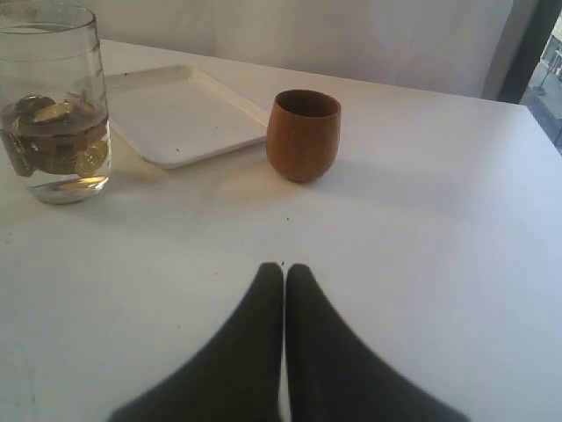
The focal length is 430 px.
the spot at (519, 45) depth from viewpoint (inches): 26.1
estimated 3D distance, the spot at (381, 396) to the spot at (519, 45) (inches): 29.2
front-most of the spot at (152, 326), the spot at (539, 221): spot at (152, 326)
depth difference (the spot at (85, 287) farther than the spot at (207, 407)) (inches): 9.9
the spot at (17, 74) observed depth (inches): 11.9
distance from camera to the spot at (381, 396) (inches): 2.4
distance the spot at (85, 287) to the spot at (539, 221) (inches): 16.4
